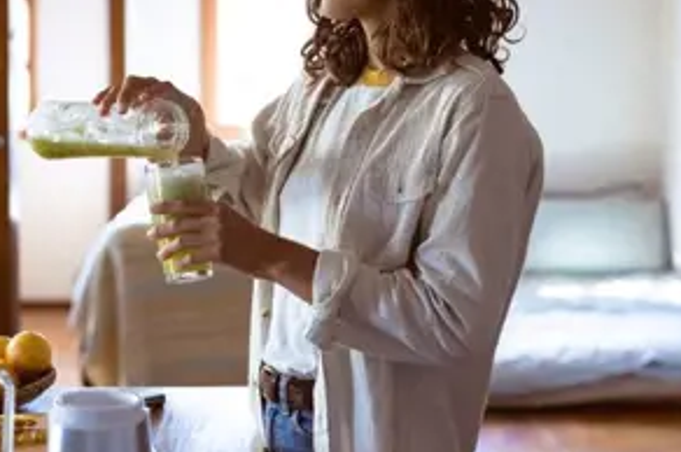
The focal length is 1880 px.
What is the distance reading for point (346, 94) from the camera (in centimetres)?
224

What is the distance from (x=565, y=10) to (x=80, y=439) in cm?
664

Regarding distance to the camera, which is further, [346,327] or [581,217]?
[581,217]

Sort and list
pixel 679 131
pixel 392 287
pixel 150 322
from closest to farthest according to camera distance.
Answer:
pixel 392 287 < pixel 150 322 < pixel 679 131

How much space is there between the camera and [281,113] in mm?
2369

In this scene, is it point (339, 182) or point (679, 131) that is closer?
point (339, 182)

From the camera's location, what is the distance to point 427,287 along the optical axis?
6.57 feet

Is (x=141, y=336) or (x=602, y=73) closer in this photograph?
(x=141, y=336)

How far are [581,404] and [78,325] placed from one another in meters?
1.71

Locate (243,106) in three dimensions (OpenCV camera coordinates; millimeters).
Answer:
(-425, -528, 8274)

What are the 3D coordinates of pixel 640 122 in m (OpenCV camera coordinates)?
(1.32, -0.46, 8.28)

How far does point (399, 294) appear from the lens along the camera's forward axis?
1.99 metres

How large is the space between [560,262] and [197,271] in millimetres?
5818

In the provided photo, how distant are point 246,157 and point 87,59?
5858 millimetres

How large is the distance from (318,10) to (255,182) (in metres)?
0.23

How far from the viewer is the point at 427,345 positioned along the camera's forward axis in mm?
2004

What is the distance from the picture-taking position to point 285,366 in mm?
2172

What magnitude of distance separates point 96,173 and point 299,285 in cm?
627

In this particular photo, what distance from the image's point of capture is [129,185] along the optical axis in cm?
818

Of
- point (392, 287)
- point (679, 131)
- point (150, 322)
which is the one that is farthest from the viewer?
point (679, 131)

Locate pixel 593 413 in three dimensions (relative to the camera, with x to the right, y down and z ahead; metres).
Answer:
(0.84, 0.62, 6.21)

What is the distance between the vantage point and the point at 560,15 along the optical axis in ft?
27.0

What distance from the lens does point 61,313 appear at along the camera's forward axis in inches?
319
